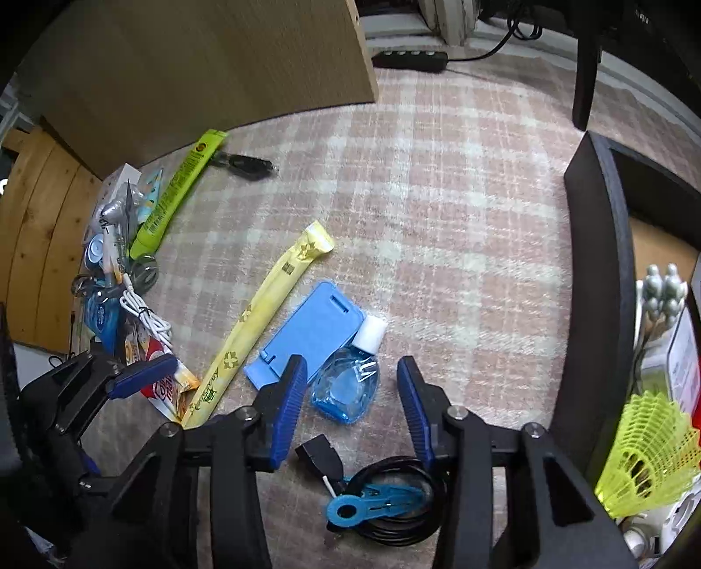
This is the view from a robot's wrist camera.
estimated depth of the surface at x=342, y=517 = 10 cm
farther from lens, the surface at x=157, y=275 or the surface at x=492, y=409 = the surface at x=157, y=275
closest between the surface at x=171, y=236 and the surface at x=494, y=270 = the surface at x=494, y=270
the surface at x=411, y=274 depth value = 14 cm
3D distance between the surface at x=492, y=409 and the surface at x=295, y=482 = 12 cm
